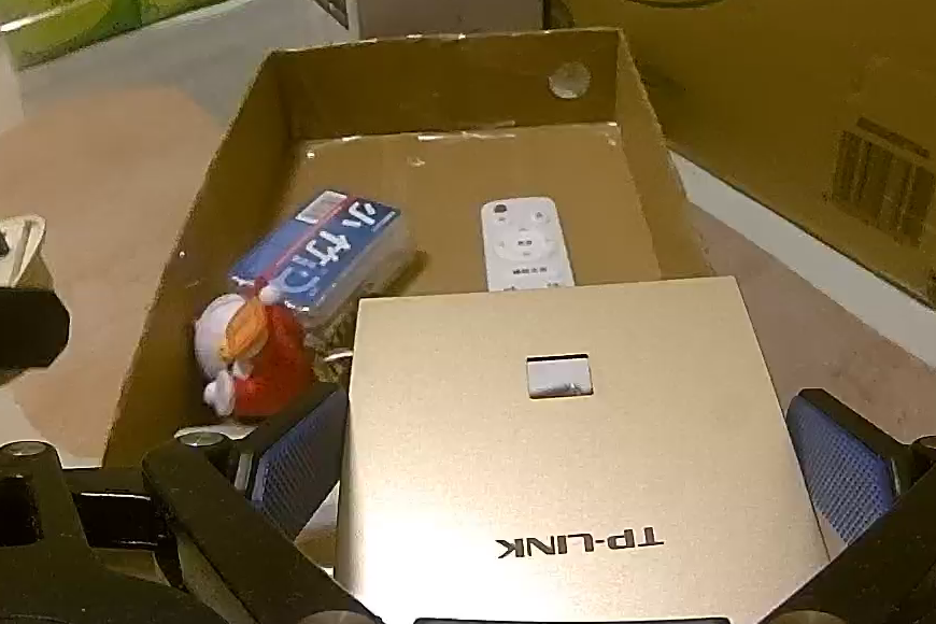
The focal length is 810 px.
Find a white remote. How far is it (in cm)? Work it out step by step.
Location: (525, 241)
Edge pixels: (483, 247), (564, 239)
Size in pixels = √((564 − 483)² + (247 − 239)²) = 81 px
Actual size ≈ 3.8 cm
Distance = focal length × actual size ÷ size in pixels = 810 × 3.8 ÷ 81 = 38.0 cm
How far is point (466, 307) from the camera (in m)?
0.149
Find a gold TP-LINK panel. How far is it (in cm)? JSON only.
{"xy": [572, 430], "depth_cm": 12.8}
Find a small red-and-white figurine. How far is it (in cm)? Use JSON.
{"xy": [249, 343], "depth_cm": 26.6}
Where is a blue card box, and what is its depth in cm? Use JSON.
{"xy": [318, 253], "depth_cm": 34.8}
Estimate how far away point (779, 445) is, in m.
0.125
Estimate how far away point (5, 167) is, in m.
0.467
